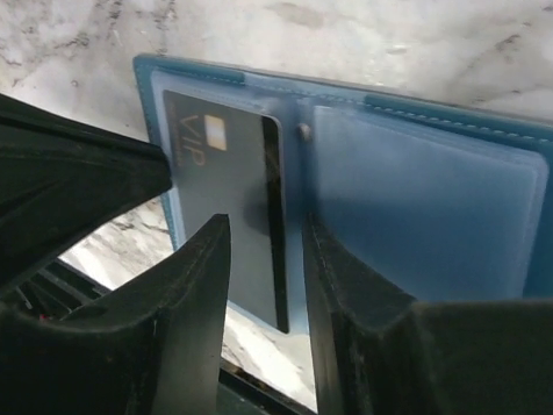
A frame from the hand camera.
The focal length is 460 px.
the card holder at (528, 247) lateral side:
right
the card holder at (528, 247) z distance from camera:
4 inches
